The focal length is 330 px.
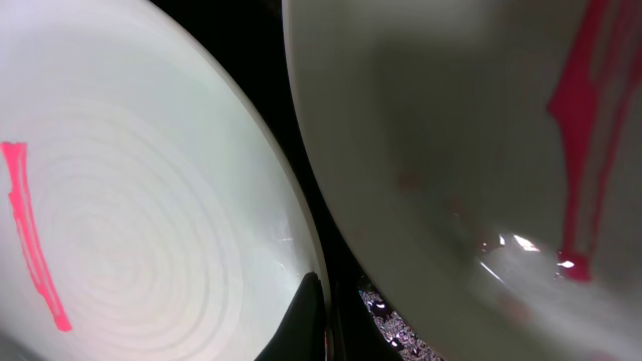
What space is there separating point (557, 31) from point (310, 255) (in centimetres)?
8.2

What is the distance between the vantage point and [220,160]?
0.334 feet

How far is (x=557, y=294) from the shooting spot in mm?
84

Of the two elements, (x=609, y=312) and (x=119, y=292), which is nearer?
(x=609, y=312)

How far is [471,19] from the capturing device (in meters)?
0.072

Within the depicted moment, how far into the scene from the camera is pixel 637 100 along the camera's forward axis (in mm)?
69

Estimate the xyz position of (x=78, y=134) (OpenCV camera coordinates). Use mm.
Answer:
(-84, -16, 114)

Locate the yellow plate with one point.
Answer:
[471, 150]

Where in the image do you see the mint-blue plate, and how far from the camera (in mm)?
(131, 202), 116 mm

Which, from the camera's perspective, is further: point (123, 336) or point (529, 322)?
point (123, 336)

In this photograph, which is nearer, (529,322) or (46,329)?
(529,322)

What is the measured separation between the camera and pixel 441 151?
3.24 inches

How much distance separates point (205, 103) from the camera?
3.86 inches

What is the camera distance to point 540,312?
0.284 ft

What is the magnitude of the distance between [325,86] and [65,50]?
89 mm

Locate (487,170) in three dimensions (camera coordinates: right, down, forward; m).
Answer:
(0.042, -0.002, 0.081)

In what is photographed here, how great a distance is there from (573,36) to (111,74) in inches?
4.95

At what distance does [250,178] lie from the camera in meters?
0.100

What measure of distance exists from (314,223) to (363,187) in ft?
0.061
